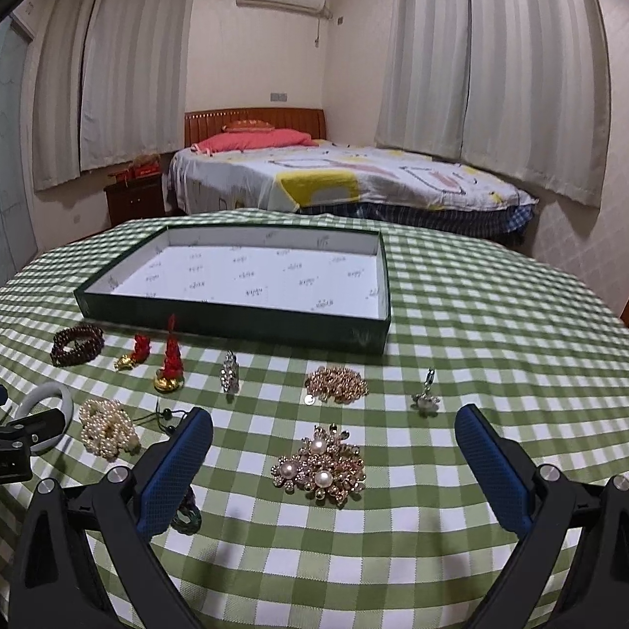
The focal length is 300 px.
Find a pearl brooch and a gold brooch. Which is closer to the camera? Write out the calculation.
Pearl brooch: pixel (322, 465), depth ≈ 15.1 cm
Gold brooch: pixel (337, 384), depth ≈ 20.7 cm
Depths: 15.1 < 20.7
Closer: pearl brooch
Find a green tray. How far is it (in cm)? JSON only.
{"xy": [243, 317], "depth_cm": 23.0}
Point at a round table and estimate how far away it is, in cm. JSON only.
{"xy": [538, 335], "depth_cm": 27.5}
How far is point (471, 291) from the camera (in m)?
0.34
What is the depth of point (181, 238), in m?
0.41
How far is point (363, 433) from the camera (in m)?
0.18
